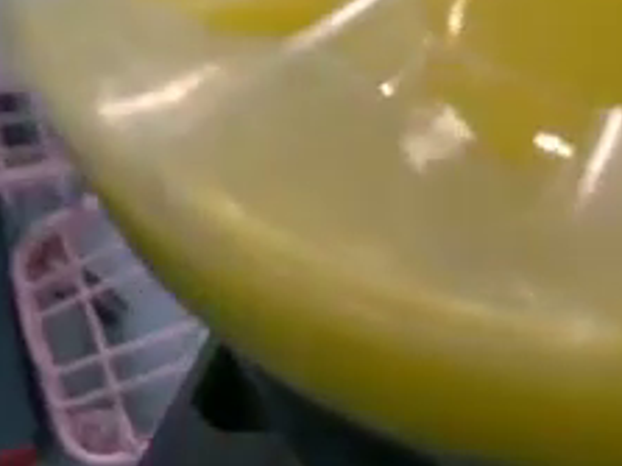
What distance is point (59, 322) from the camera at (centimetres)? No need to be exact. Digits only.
105
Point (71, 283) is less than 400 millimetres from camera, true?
no
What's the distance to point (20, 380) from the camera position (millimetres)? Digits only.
976
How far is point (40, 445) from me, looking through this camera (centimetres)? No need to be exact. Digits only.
98
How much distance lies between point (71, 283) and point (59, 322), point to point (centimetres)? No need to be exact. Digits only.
5
